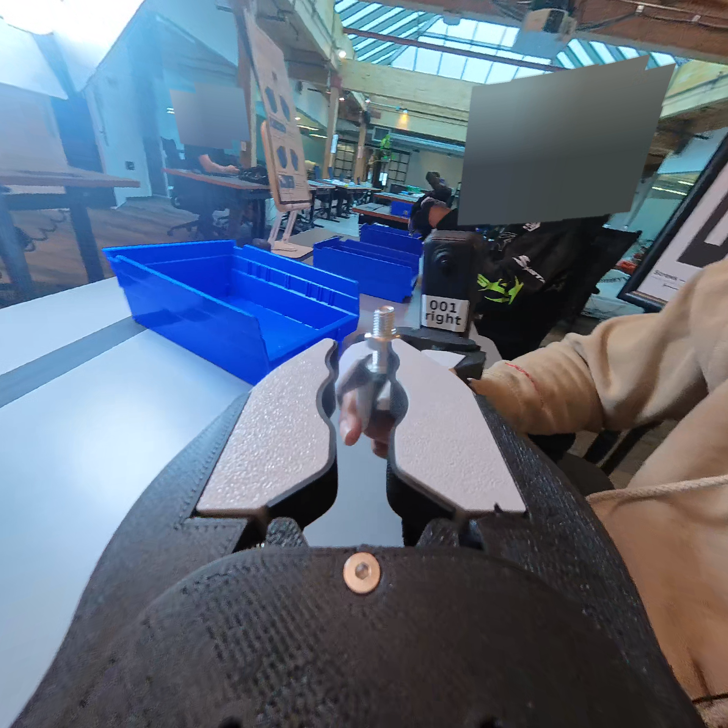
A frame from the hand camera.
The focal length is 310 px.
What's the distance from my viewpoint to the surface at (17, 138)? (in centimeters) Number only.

301.3

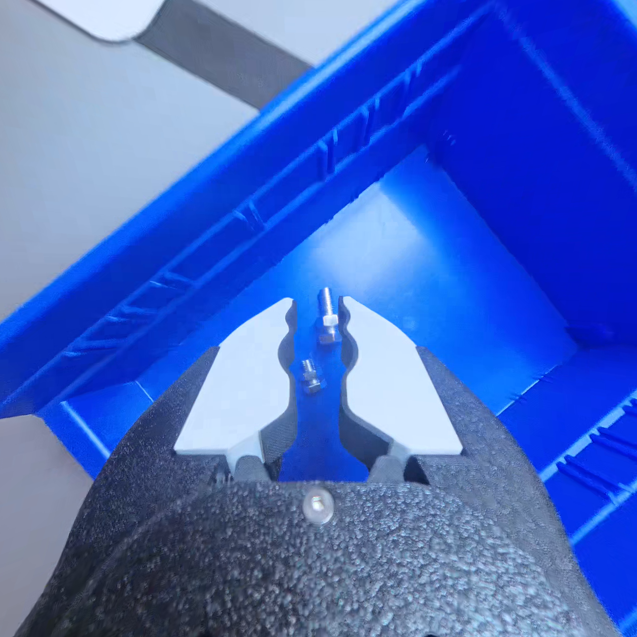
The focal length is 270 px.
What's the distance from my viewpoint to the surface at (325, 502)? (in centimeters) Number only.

5.2

